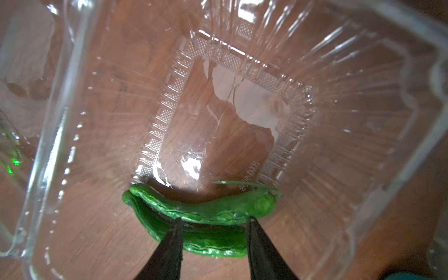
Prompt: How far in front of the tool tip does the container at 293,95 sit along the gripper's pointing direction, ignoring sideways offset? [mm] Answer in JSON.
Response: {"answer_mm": 41}

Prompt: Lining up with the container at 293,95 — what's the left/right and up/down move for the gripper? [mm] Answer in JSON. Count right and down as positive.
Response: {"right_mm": 47, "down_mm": -66}

